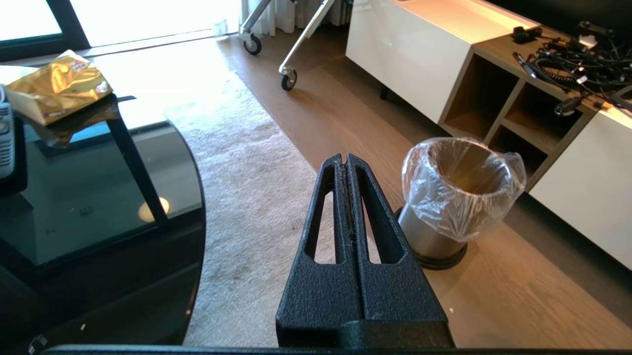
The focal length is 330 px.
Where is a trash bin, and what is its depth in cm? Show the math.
Position in the image: (459, 216)
Edges: (405, 199), (510, 208)
Apparent size = sqrt((510 - 405)**2 + (208 - 199)**2) = 105 px
True size ~ 22.6 cm
Distance from the camera = focal length * true size / apparent size = 330 * 22.6 / 105 = 71.0 cm
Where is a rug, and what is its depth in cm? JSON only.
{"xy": [257, 174], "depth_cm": 110.0}
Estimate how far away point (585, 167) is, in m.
0.805
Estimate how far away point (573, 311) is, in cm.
84.9
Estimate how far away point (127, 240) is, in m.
0.401
